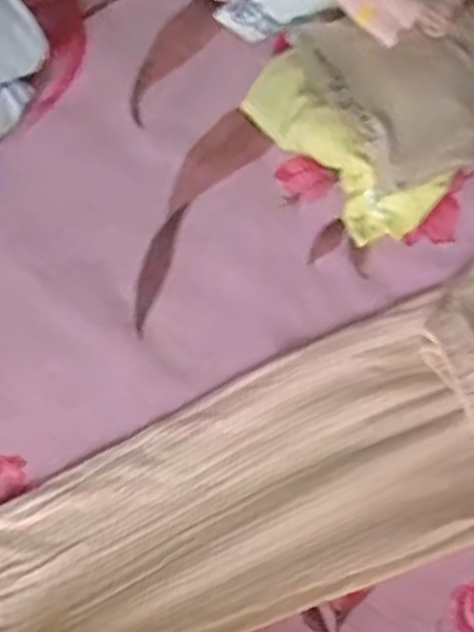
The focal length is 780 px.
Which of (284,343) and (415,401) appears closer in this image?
(415,401)

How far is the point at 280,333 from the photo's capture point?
65.3cm

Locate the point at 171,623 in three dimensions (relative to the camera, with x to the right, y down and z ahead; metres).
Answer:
(-0.048, 0.218, 0.542)

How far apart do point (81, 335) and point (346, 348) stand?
219 mm

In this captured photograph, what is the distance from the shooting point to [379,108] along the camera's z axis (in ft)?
2.089

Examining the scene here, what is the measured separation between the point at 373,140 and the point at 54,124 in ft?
0.965

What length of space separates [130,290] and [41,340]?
0.084 metres

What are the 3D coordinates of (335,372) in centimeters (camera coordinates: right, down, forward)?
(7.7, 4.5, 61.5)

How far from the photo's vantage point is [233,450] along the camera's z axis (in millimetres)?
603

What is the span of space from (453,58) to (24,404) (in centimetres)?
44.4

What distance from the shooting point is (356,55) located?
658 millimetres

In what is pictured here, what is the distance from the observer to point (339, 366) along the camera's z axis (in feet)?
2.024

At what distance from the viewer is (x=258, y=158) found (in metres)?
0.728

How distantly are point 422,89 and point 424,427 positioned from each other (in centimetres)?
26.3

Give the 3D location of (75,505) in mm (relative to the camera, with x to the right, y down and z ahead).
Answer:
(-123, 146, 613)

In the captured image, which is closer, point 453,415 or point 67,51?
point 453,415

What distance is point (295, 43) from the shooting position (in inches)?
27.95

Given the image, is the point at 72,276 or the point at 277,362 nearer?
the point at 277,362

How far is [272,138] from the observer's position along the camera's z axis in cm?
72.0

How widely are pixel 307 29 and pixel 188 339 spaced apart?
0.272 metres

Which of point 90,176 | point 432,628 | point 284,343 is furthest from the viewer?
point 90,176

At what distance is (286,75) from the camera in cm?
70.5

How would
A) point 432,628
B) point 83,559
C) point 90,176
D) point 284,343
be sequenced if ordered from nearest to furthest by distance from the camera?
point 432,628, point 83,559, point 284,343, point 90,176
